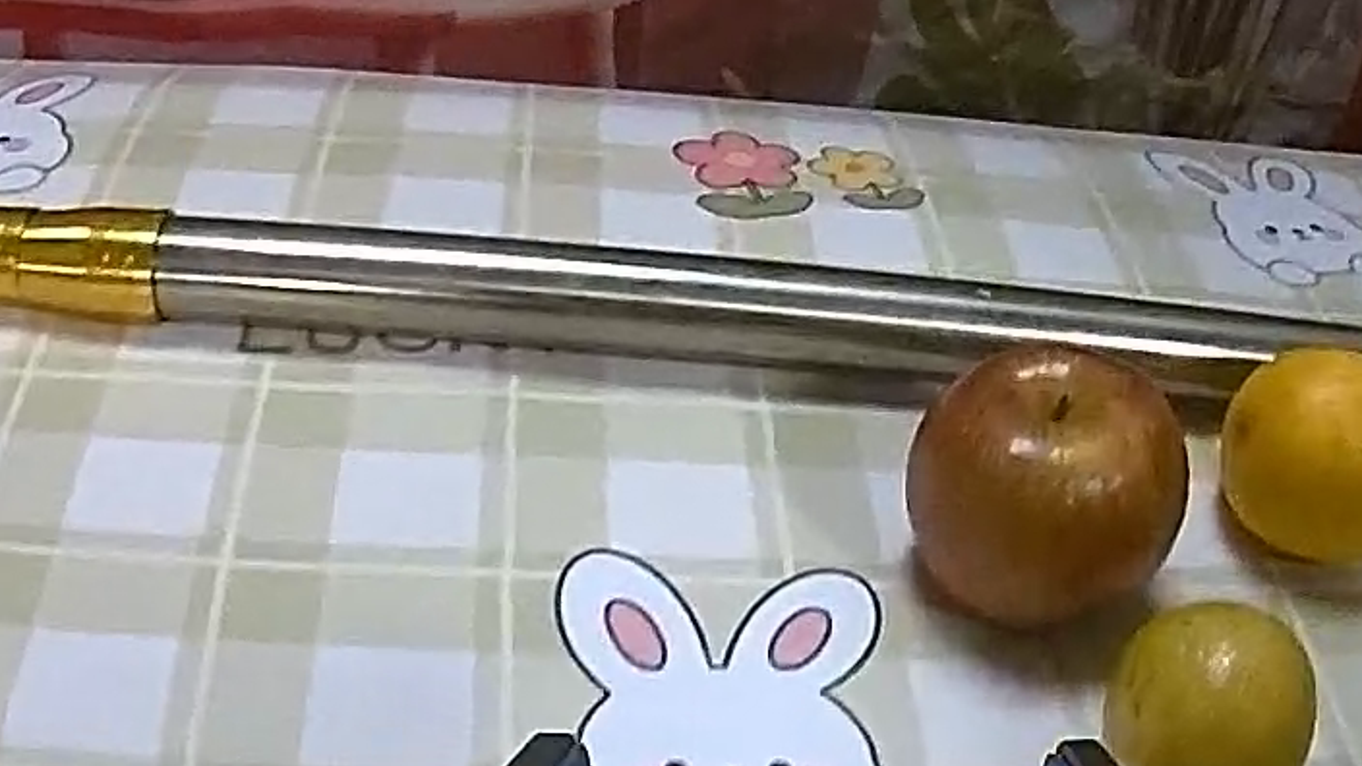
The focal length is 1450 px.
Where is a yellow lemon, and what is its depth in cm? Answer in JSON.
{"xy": [1335, 449], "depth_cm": 34.4}
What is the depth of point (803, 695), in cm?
31.3
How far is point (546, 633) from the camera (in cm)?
31.3
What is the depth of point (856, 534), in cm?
35.4
